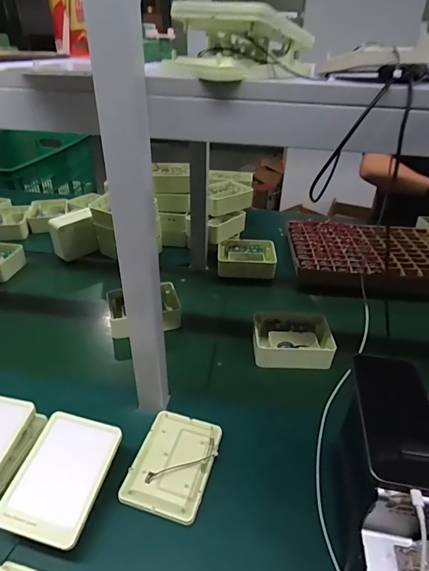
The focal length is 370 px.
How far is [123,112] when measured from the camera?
0.344m

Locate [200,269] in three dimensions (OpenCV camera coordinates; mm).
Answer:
(-35, -40, 935)

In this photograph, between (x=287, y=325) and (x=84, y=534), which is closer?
(x=84, y=534)

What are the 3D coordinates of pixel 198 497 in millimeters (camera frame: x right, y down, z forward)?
(-20, 265, 464)

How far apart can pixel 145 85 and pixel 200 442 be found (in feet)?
1.448

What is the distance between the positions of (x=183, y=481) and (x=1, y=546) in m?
0.208

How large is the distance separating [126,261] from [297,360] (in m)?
0.383

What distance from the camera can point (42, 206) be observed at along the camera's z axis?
1.132m

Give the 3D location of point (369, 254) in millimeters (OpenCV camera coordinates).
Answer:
(380, -77, 914)

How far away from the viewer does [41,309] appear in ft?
2.588

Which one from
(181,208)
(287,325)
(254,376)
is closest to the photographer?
(254,376)

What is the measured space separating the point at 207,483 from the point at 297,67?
0.505 metres

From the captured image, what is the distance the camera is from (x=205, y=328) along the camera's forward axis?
76.0 cm

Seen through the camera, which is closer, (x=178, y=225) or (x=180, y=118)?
(x=180, y=118)

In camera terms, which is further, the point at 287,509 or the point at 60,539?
the point at 287,509

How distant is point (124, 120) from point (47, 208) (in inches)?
35.34

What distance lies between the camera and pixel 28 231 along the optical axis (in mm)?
1056

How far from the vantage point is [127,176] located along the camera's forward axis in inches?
14.73

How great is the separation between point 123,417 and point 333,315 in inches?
20.17

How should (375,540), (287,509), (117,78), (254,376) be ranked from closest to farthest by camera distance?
(117,78) < (375,540) < (287,509) < (254,376)

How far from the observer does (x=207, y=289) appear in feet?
2.939

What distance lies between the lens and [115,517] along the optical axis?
17.56 inches

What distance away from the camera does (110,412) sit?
56.9 centimetres
